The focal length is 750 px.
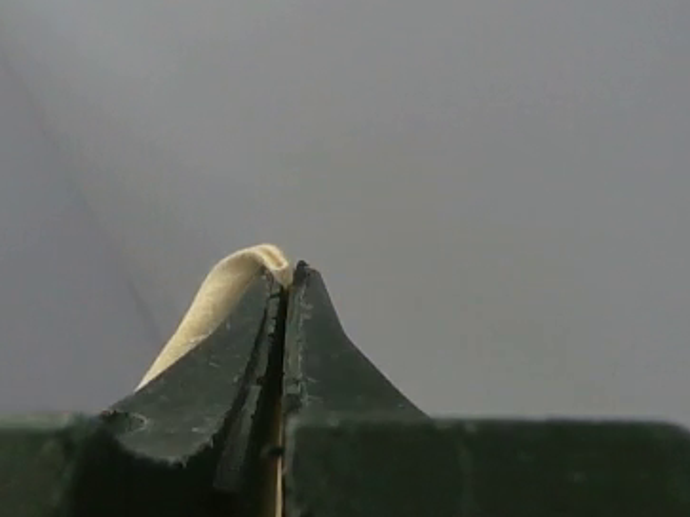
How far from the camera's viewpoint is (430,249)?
0.61 meters

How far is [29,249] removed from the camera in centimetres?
88.6

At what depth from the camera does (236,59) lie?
1.979ft

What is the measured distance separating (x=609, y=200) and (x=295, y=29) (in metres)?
0.25

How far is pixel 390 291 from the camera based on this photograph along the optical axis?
2.212ft

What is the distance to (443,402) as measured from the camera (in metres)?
0.73

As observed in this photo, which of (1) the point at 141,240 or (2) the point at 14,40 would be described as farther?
(1) the point at 141,240

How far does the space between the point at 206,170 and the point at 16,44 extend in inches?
11.01

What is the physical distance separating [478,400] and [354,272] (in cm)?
16.0

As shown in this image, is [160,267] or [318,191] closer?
[318,191]

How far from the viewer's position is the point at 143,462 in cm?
4.3

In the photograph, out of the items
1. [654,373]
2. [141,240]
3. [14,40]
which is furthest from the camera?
[141,240]

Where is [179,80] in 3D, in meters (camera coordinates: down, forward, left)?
(-0.161, 0.663, 0.151)

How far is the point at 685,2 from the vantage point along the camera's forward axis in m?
0.39

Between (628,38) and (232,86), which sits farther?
(232,86)

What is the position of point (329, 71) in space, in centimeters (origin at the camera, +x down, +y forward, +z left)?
(-14.1, 55.4, 1.2)

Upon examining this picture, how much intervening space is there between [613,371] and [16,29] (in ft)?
2.22

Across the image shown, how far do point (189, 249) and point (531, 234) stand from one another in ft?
1.40

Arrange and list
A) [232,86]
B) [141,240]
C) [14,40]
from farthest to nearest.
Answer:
[141,240] > [14,40] > [232,86]

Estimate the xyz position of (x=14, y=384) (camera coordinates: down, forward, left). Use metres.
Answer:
(0.151, 0.895, 0.398)

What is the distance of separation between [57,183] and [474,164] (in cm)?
58.0

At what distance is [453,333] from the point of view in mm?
657

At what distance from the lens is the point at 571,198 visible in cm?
50.5
